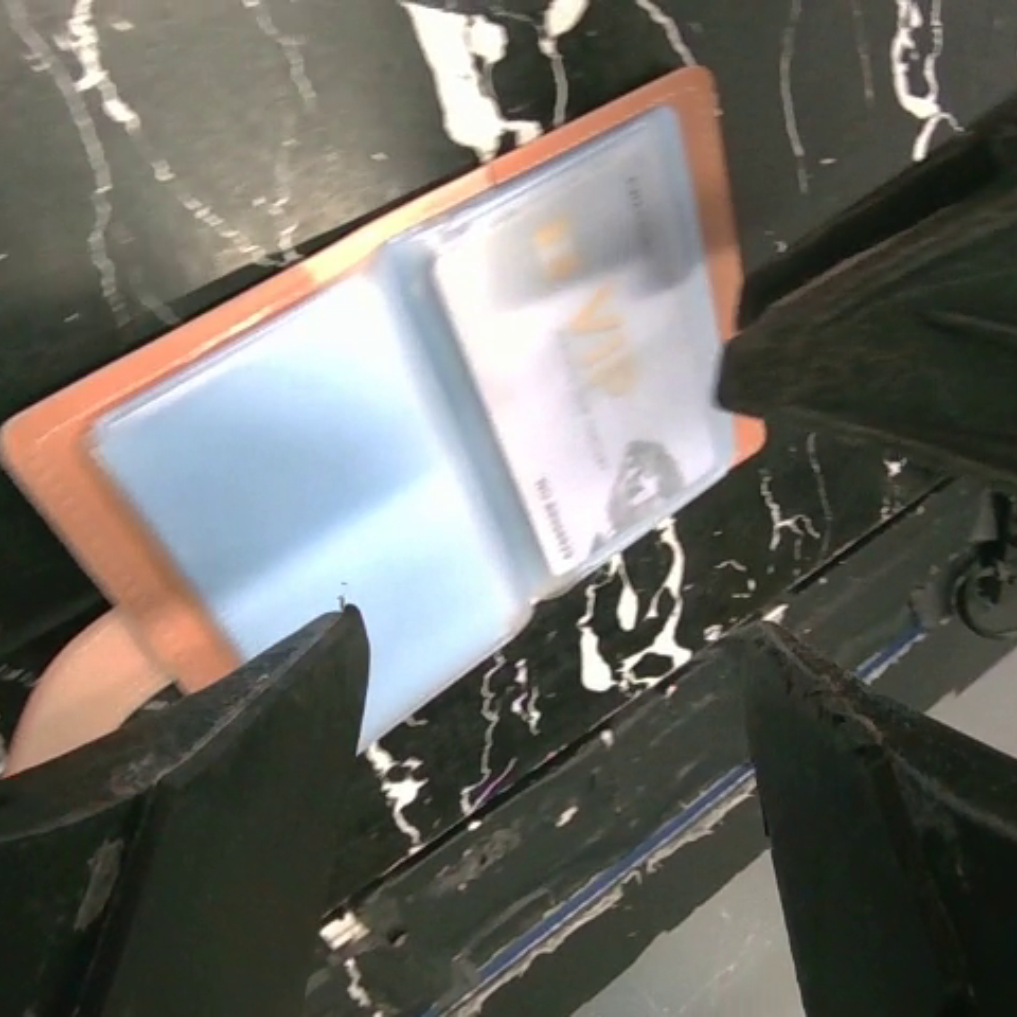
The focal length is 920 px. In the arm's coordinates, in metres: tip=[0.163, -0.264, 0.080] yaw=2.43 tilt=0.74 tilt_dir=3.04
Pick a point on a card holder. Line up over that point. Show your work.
Card holder: at (412, 433)
Where the gripper would land: (390, 505)
Offset right in the picture ≈ 0.006 m
Offset up in the picture ≈ 0.014 m
Picture right, in the arm's axes = (cos(yaw), sin(yaw)) = (cos(2.43), sin(2.43)) = (-0.757, 0.653)
Picture up, in the arm's axes = (-sin(yaw), cos(yaw)) = (-0.653, -0.757)
Move = offset right × picture right + offset up × picture up = 0.006 × (-0.757, 0.653) + 0.014 × (-0.653, -0.757) = (-0.014, -0.007) m
Target = tip + move = (0.163, -0.264) + (-0.014, -0.007) = (0.149, -0.271) m
Length of the move = √((-0.014)² + (-0.007)²) = 0.016 m
Lined up to begin with (within 0.02 m)? 0.016 < 0.02, so yes
